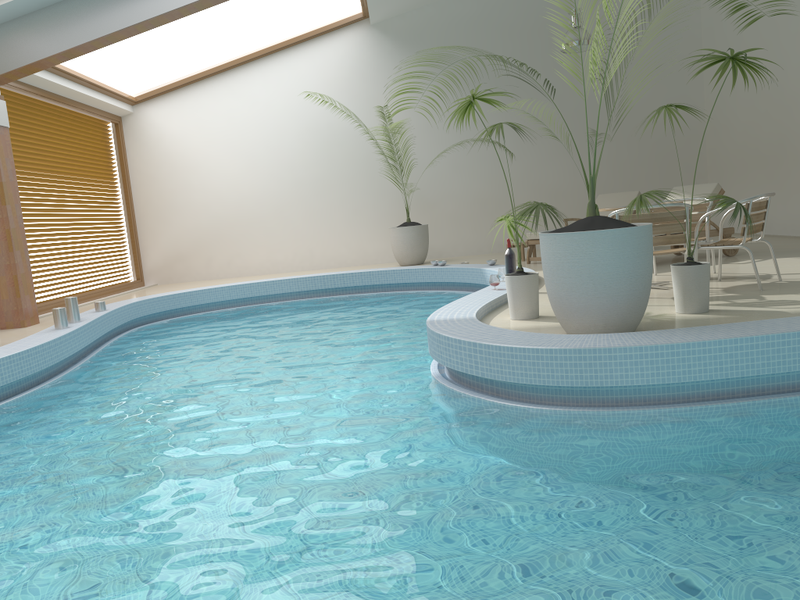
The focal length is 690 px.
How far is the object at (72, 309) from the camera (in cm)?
690.4
